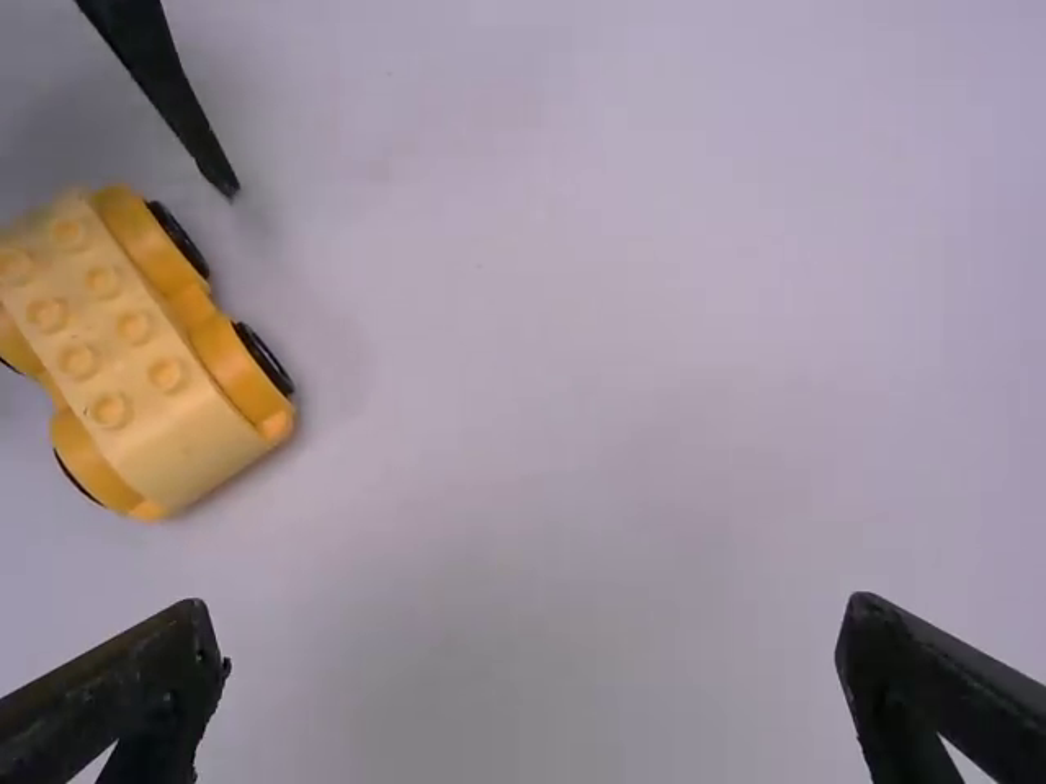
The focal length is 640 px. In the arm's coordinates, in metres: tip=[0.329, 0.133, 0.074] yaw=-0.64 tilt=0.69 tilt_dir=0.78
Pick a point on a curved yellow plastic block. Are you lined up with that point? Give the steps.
Curved yellow plastic block: at (169, 407)
Spot straight below the gripper: (487, 587)
Gap right in the image ≈ -0.086 m
Gap up in the image ≈ 0.049 m
Image right, in the arm's axes = (cos(yaw), sin(yaw)) = (cos(-0.64), sin(-0.64)) = (0.802, -0.597)
Image up, in the arm's axes = (-sin(yaw), cos(yaw)) = (0.597, 0.802)
Move = gap right × image right + gap up × image up = -0.086 × (0.802, -0.597) + 0.049 × (0.597, 0.802) = (-0.040, 0.091) m
Target = tip + move = (0.329, 0.133) + (-0.040, 0.091) = (0.289, 0.224) m
Distance to move = √((-0.040)² + 0.091²) = 0.099 m
Lined up (within 0.02 m)? 0.099 ≥ 0.02, so no
